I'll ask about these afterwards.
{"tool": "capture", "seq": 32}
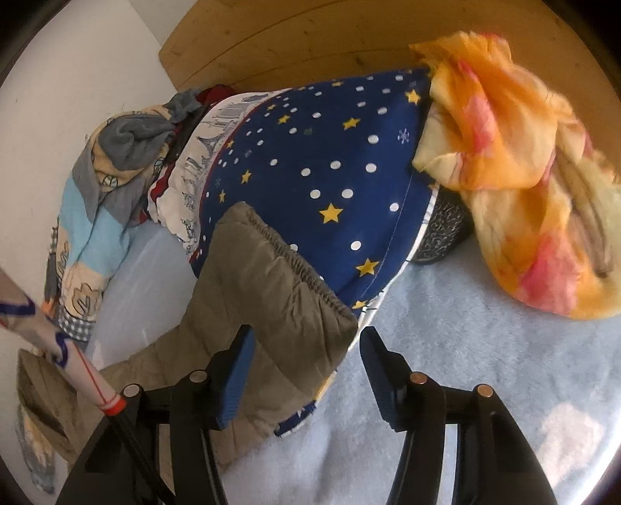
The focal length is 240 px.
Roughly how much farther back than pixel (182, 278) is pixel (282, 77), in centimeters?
About 8.2 cm.
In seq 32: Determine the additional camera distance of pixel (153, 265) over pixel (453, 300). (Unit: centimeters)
About 23.4 cm.
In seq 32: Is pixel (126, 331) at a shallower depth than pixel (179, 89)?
Yep.
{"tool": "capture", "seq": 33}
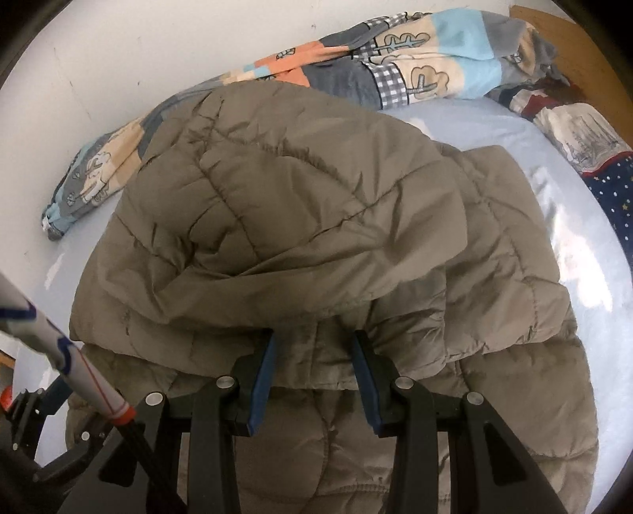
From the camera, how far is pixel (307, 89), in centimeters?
About 16.3 cm.
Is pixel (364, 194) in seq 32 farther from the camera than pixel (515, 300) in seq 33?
Yep.
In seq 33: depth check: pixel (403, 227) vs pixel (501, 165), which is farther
Pixel (501, 165).
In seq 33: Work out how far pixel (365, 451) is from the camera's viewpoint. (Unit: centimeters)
About 10.2 cm.
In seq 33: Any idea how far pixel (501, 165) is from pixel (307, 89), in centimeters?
About 18.6 cm.
